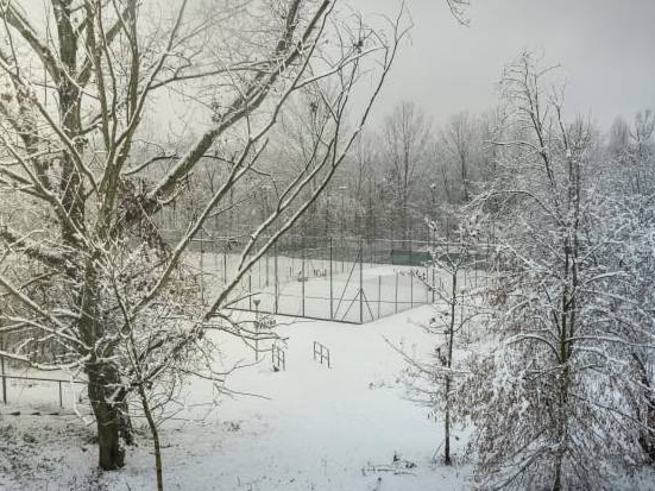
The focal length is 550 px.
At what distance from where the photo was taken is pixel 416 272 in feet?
40.4

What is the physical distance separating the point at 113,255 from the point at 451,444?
926 cm

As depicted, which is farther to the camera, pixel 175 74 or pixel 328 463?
pixel 328 463

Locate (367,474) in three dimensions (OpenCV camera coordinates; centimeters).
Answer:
(74, 420, 997)

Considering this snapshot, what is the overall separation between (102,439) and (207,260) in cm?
3573

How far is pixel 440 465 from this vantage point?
10.8 metres

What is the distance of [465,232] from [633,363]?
3575mm

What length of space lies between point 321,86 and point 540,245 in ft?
16.6

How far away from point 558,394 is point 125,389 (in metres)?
5.93

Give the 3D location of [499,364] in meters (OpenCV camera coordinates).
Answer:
(2.59, 1.78, 8.12)

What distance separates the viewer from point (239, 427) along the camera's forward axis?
1280cm

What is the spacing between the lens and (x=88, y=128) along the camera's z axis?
8450 millimetres

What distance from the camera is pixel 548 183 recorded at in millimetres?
10339

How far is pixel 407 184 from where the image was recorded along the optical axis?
6203 centimetres

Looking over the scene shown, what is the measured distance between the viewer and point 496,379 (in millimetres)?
7594

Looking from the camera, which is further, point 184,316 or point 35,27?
point 35,27

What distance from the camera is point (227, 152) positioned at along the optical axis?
9996 mm

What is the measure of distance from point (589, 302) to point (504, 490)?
3103 millimetres

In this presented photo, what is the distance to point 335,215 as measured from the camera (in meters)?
56.4

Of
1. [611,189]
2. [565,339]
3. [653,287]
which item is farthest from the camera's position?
[611,189]

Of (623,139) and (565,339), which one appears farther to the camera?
(623,139)

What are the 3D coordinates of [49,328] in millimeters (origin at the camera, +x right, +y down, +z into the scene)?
(-2834, 848, 5623)

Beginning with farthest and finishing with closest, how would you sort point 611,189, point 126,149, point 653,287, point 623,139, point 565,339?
point 623,139 > point 611,189 > point 653,287 > point 565,339 > point 126,149
